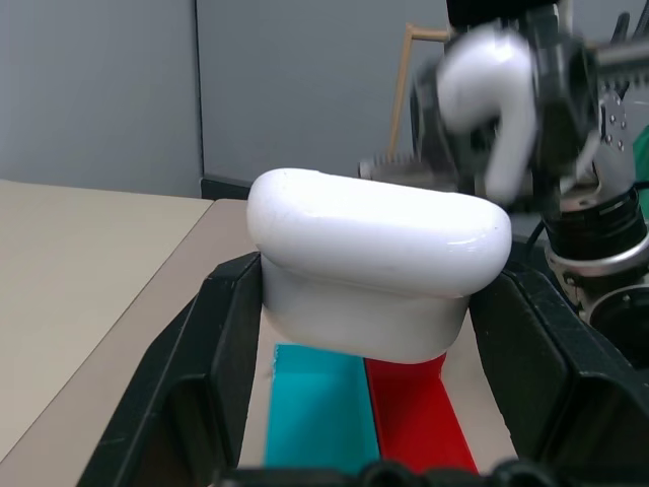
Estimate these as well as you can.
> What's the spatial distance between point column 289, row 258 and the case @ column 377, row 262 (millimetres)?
roughly 18 millimeters
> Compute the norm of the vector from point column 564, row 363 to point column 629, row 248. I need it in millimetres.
Straight line: 251 millimeters.
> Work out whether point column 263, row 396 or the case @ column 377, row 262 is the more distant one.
point column 263, row 396
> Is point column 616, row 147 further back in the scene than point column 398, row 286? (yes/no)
yes
